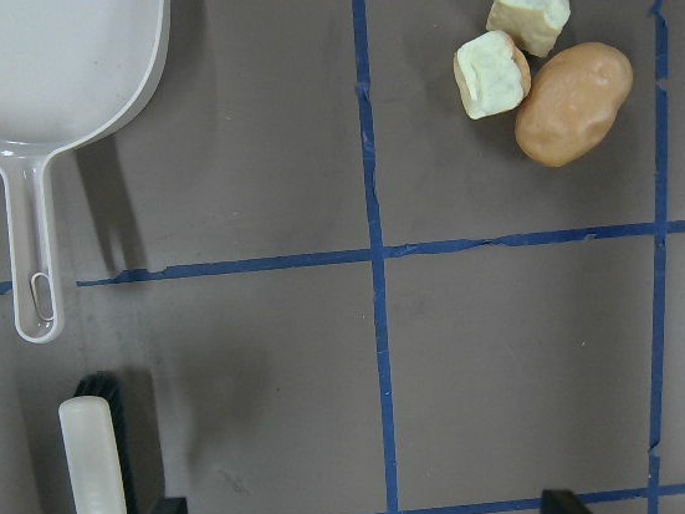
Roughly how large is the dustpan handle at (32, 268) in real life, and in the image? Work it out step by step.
Physical size ~ 13.2 cm
Edge pixels: (23, 159), (39, 342)
Size in the image = sqrt((39 - 23)**2 + (342 - 159)**2) = 184 px
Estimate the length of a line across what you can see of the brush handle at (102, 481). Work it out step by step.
Physical size ~ 3.7 cm
Edge pixels: (73, 487), (120, 478)
Size in the image = sqrt((120 - 73)**2 + (487 - 478)**2) = 48 px
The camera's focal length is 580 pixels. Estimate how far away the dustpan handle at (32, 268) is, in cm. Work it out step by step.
Distance = focal length * physical size / size in the image = 580 * 13.2 / 184 = 41.6 cm
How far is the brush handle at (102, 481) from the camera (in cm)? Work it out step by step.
Distance = focal length * physical size / size in the image = 580 * 3.7 / 48 = 44.7 cm
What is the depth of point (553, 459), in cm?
51.4
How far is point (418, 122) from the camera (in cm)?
46.1
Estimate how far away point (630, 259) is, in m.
0.484
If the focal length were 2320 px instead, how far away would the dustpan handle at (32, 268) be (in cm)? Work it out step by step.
Distance = focal length * physical size / size in the image = 2320 * 13.2 / 184 = 166.4 cm
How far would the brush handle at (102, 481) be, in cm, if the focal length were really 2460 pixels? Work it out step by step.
Distance = focal length * physical size / size in the image = 2460 * 3.7 / 48 = 189.6 cm
